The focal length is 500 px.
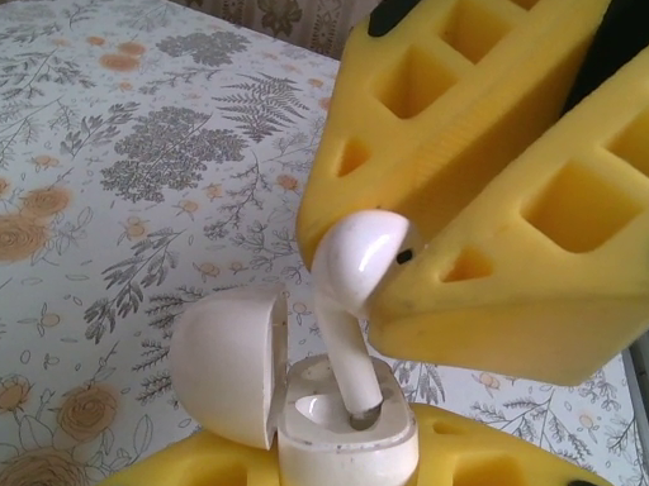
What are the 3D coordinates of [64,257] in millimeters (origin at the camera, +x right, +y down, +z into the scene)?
(-168, 9, 321)

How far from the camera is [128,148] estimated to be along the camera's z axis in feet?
1.393

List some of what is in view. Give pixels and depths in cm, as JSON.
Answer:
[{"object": "charging case", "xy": [353, 472], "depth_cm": 6.1}, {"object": "white earbud", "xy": [355, 263], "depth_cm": 6.2}]

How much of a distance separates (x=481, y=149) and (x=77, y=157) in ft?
1.300

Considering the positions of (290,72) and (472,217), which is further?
(290,72)

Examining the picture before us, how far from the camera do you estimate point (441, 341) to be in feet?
0.218

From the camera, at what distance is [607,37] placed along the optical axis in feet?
0.241

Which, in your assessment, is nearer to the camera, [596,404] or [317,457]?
[317,457]

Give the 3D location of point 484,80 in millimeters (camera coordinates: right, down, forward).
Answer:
(23, -23, 70)

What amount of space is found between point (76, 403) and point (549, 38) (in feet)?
0.876

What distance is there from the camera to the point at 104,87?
489 mm

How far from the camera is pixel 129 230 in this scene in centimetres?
35.3

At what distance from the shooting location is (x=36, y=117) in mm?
429

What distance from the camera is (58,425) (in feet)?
0.796

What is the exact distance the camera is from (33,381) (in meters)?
0.257

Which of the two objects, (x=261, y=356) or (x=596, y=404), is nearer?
(x=261, y=356)

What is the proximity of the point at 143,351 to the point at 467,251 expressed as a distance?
261 mm

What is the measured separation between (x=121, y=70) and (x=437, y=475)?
55.4 centimetres
